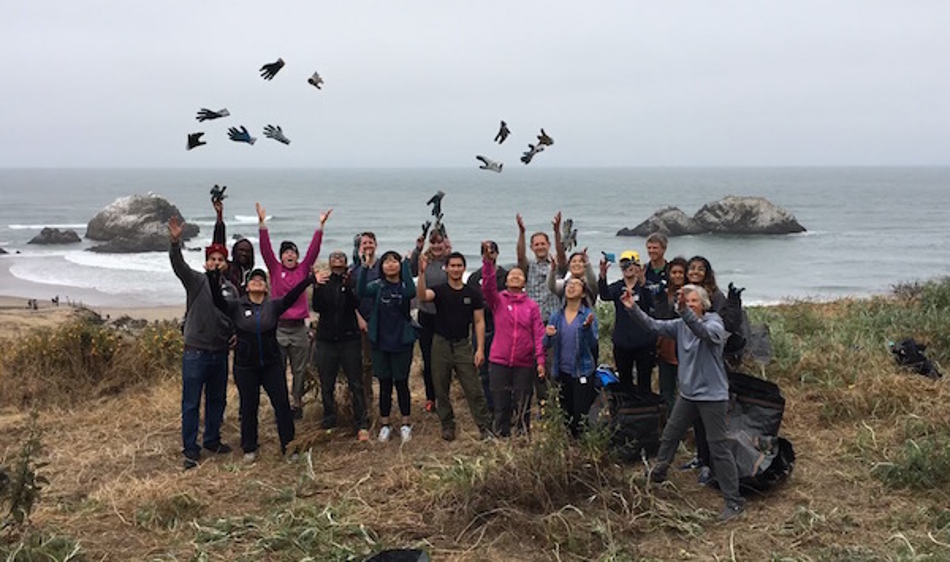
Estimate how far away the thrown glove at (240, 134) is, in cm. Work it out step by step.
Edge pixels: (227, 133), (256, 139)
Physical size ~ 24.6 cm
Size in pixels = sqrt((256 - 227)**2 + (139 - 133)**2) = 30 px
Focal length ~ 780 px
Distance from the camera = focal length * physical size / size in pixels = 780 * 24.6 / 30 = 639.6 cm
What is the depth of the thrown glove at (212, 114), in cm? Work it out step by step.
Edge pixels: (194, 117), (229, 111)
Physical size ~ 28.3 cm
Size in pixels = sqrt((229 - 194)**2 + (117 - 111)**2) = 36 px
Distance from the camera = focal length * physical size / size in pixels = 780 * 28.3 / 36 = 613.2 cm
